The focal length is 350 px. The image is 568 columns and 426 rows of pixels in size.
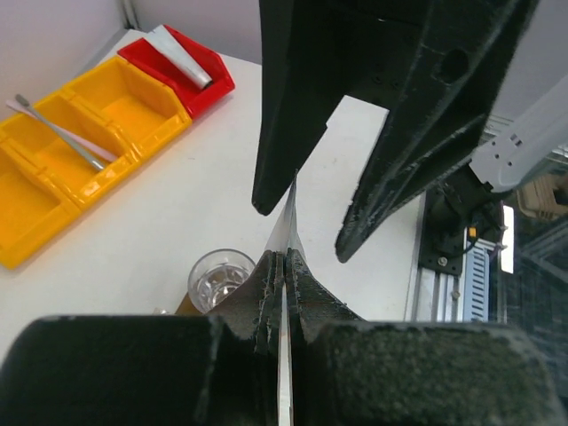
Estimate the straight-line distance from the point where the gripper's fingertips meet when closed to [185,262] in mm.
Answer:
411

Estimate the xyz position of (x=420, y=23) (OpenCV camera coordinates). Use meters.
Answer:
(0.050, -0.071, 0.127)

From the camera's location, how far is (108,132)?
546 mm

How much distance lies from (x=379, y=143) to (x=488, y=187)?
0.423 m

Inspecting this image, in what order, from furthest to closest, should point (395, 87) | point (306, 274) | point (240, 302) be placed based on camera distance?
point (395, 87), point (306, 274), point (240, 302)

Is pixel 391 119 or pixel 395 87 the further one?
pixel 395 87

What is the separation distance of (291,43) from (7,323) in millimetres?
546

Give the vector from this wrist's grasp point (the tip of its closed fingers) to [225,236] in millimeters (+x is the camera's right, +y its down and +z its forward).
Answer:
(-93, 14, 406)

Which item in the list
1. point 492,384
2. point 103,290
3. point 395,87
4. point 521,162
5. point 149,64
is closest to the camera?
point 492,384

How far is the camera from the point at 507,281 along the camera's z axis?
22.15 inches

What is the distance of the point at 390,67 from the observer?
151 millimetres

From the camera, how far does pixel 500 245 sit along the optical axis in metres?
0.589

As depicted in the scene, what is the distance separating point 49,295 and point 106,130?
0.261 meters

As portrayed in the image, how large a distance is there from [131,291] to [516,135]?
55.3 cm

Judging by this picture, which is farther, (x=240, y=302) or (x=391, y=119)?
(x=391, y=119)

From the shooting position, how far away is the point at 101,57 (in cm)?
75.7

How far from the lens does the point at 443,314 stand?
52.6 cm

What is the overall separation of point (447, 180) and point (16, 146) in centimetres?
64.2

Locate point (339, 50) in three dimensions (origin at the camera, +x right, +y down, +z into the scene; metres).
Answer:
(0.025, -0.075, 0.155)

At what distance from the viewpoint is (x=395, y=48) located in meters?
0.141

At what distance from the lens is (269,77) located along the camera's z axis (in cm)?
13.8

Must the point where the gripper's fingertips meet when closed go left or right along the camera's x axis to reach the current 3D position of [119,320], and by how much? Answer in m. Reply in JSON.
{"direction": "left", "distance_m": 0.016}

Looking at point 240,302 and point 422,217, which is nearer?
point 240,302

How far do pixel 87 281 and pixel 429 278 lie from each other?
52.0 centimetres

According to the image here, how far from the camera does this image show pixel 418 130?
111 millimetres

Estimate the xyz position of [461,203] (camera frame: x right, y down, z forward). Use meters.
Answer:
(0.256, -0.018, 0.501)

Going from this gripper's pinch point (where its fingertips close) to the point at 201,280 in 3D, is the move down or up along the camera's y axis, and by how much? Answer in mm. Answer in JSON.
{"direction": "down", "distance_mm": 60}
